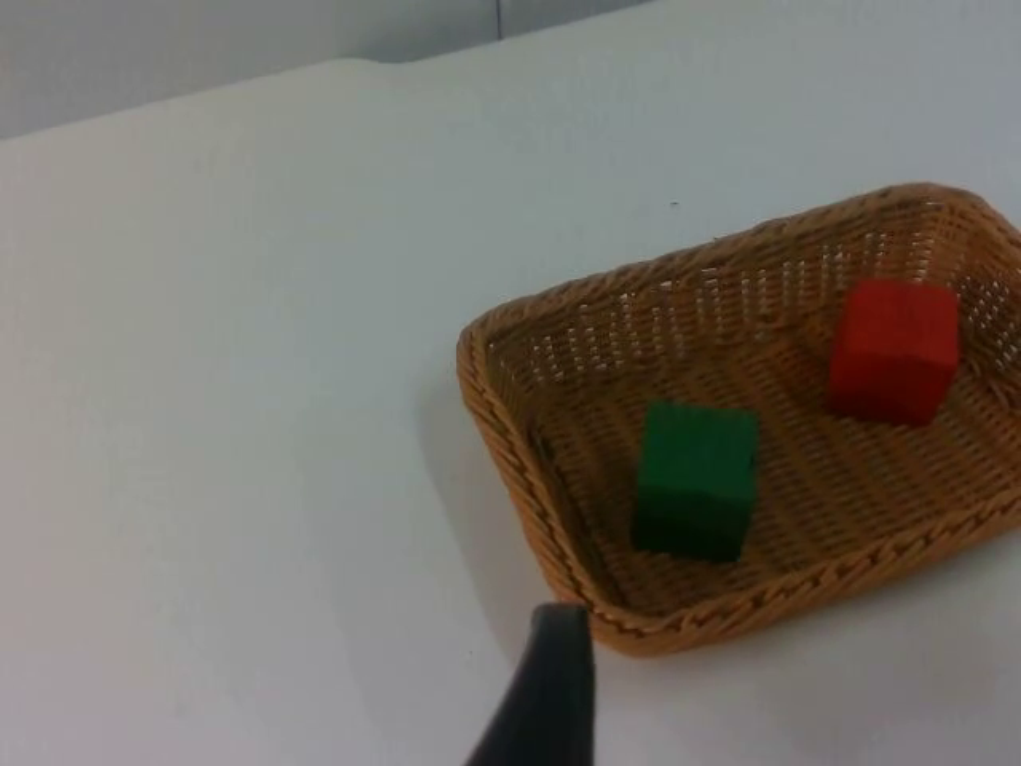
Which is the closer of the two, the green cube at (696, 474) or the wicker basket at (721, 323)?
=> green cube
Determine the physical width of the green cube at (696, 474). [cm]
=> 4.8
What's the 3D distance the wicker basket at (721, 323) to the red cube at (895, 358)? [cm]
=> 9.4
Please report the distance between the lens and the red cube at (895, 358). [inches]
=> 17.8
